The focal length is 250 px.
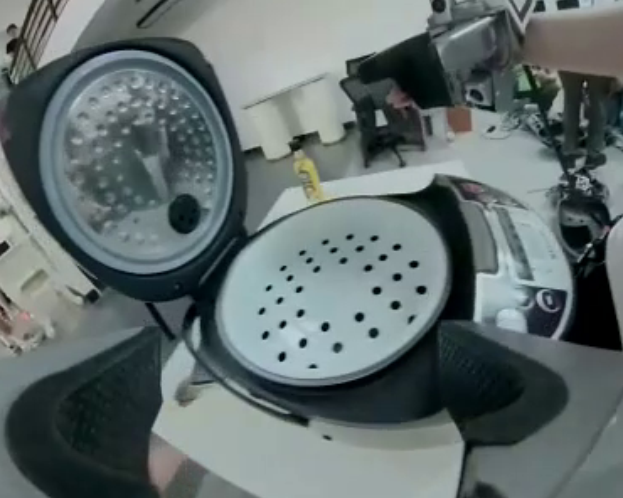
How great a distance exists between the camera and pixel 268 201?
84.62 inches

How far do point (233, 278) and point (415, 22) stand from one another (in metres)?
2.975

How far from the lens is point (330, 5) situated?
1.891m

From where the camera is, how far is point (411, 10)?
68.98 inches

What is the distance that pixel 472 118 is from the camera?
243.7cm

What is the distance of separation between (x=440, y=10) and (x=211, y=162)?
1.061ft

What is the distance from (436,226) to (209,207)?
0.263m

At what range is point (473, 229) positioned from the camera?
172 millimetres

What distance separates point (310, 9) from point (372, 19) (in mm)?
682

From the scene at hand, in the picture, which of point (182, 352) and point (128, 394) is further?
point (182, 352)

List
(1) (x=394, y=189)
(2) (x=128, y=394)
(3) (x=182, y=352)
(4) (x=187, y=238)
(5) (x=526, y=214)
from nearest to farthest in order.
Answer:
(2) (x=128, y=394) → (5) (x=526, y=214) → (4) (x=187, y=238) → (3) (x=182, y=352) → (1) (x=394, y=189)

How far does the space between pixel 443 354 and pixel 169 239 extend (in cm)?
27.8

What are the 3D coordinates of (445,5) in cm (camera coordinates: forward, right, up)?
(16.8, 14.2, 23.7)

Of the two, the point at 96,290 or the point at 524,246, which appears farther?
the point at 96,290

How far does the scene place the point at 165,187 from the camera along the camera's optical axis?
261 mm

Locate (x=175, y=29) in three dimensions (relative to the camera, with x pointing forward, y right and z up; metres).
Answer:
(2.299, -1.797, 2.854)

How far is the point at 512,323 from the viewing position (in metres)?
0.123

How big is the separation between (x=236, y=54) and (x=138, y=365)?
138.26 inches

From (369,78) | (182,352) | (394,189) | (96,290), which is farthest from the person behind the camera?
(96,290)

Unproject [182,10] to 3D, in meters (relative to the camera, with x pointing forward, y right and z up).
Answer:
(2.110, -1.639, 2.981)

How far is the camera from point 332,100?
243.2cm

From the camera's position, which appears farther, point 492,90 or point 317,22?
point 317,22

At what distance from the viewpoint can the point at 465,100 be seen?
23.5 centimetres
